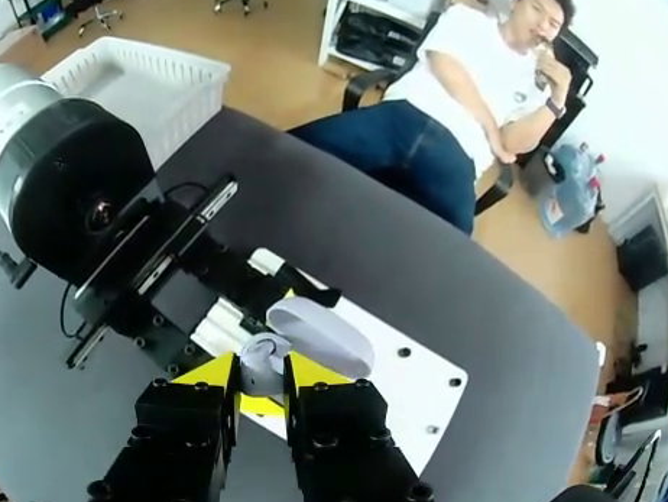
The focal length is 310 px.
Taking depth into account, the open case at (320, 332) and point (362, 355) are 2.0 centimeters apart.
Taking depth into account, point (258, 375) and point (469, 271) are 36.7 centimeters apart.
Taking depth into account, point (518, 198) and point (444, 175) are 126.3 centimeters apart.
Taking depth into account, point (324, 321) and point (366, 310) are 23.2 centimeters apart.
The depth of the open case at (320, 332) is 11.5 centimeters.
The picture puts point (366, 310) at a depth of 34.1 centimeters.
